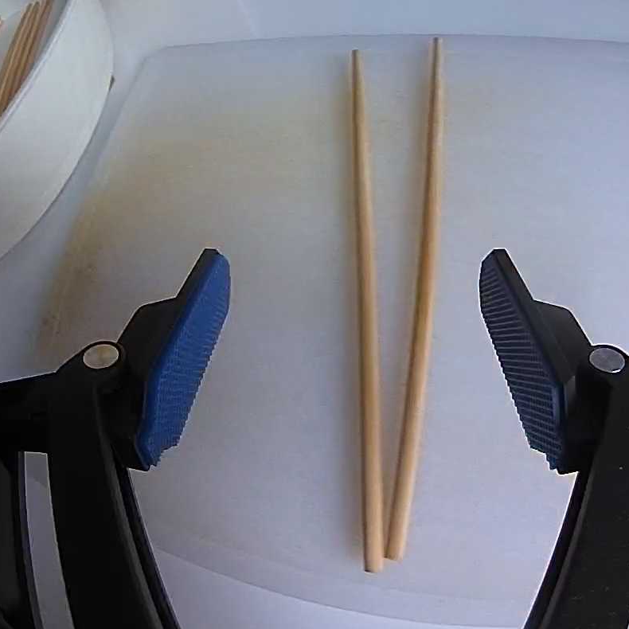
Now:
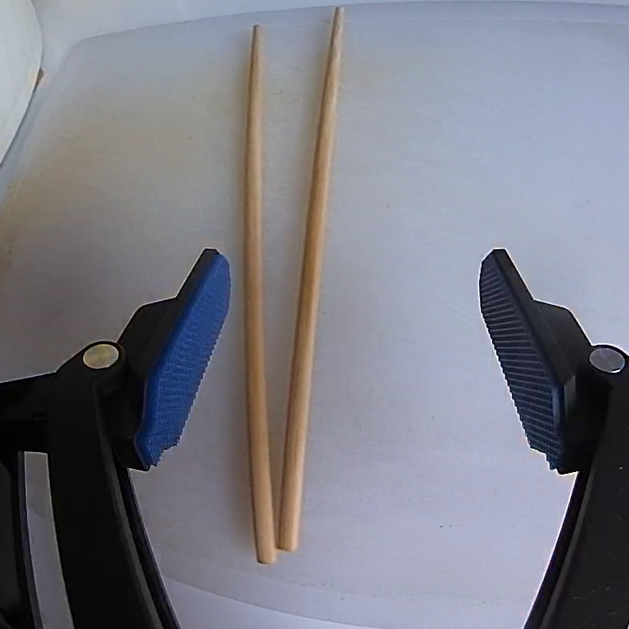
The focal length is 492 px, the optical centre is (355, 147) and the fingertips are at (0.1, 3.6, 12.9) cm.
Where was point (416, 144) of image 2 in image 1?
[518, 179]
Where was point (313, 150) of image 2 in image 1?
[422, 182]
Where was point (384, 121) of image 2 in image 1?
[488, 155]
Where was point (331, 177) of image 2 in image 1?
[441, 209]
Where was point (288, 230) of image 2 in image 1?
[400, 260]
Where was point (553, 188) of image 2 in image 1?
out of view
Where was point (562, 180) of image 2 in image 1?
out of view
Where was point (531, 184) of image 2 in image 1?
[618, 219]
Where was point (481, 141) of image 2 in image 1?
[575, 177]
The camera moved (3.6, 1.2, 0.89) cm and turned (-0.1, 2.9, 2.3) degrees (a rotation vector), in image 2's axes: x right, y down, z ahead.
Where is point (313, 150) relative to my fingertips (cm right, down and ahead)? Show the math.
In image 1: (422, 182)
Lens distortion: small
With the camera's turn undone = (422, 182) rotated by (0.1, -2.9, -2.3) degrees = (398, 179)
Parallax in x = 398 - 313 = 85 px
Pixels from centre = 398 - 355 = 43 px
Depth = (focal length × move right - pixels from centre × move ahead) / parallax = (492 × 3.6 - 43 × 0.89) / 85 = (1771.2 - 38.27) / 85 = 1732.93 / 85 = 20.4 cm
Right of the camera = (x - centre x) × depth / focal length = (313 - 355) × 20.4 / 492 = -1.7 cm
Down from the camera = (y - centre y) × depth / focal length = (150 - 147) × 20.4 / 492 = 0.1 cm
Offset = (right, down, depth) - fingertips = (-1.7, 0.1, 20.4) - (0.1, 3.6, 12.9) = (-1.8, -3.5, 7.5) cm
Between the fingers? no
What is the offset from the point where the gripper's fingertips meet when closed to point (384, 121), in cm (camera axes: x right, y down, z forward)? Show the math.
In image 1: (488, 155)
Lens distortion: small
With the camera's turn undone = (488, 155) rotated by (0.1, -2.9, -2.3) degrees = (462, 149)
Parallax in x = 462 - 384 = 78 px
Pixels from centre = 462 - 355 = 107 px
Depth = (focal length × move right - pixels from centre × move ahead) / parallax = (492 × 3.6 - 107 × 0.89) / 78 = (1771.2 - 95.23) / 78 = 1675.97 / 78 = 21.5 cm
Right of the camera = (x - centre x) × depth / focal length = (384 - 355) × 21.5 / 492 = 1.3 cm
Down from the camera = (y - centre y) × depth / focal length = (121 - 147) × 21.5 / 492 = -1.1 cm
Offset = (right, down, depth) - fingertips = (1.3, -1.1, 21.5) - (0.1, 3.6, 12.9) = (1.2, -4.7, 8.6) cm
Between the fingers? no
